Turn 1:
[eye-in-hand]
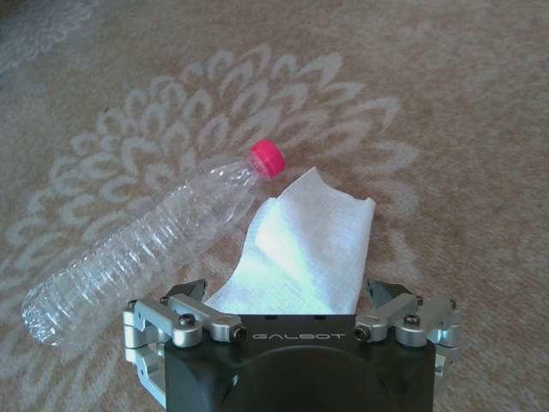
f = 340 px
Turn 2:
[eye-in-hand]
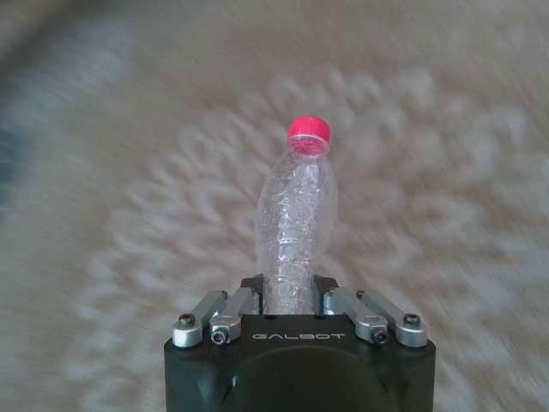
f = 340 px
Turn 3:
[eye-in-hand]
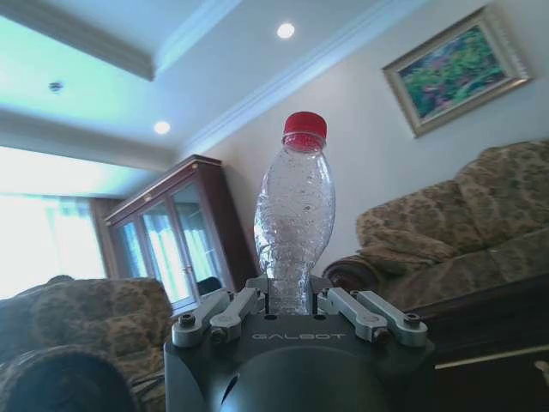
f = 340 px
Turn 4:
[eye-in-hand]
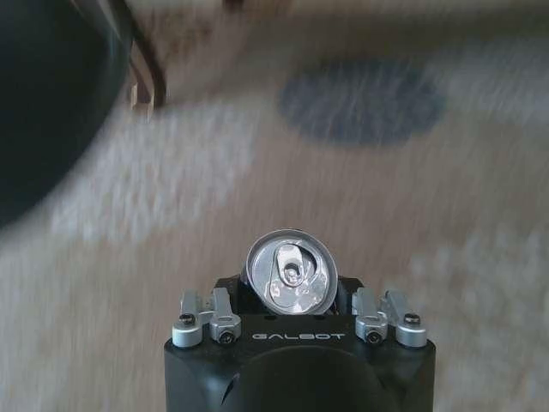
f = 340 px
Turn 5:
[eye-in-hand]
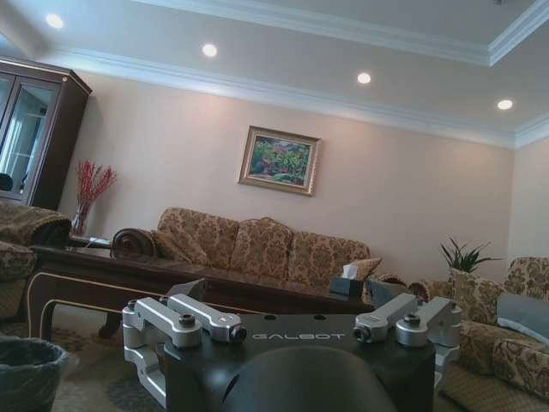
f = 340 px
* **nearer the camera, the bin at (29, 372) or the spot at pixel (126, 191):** The bin at (29, 372).
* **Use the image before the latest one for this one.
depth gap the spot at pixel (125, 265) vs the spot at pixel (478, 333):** 11 centimeters.
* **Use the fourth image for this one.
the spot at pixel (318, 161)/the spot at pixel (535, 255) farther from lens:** The spot at pixel (318, 161).
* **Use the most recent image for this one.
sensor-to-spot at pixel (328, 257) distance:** 309 centimeters.
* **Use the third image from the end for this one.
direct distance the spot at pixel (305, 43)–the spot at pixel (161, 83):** 127 centimeters.
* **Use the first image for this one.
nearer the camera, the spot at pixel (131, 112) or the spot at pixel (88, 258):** The spot at pixel (88, 258).
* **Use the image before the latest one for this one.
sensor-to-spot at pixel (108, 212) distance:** 58 centimeters.
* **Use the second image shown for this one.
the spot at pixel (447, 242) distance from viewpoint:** 25 centimeters.
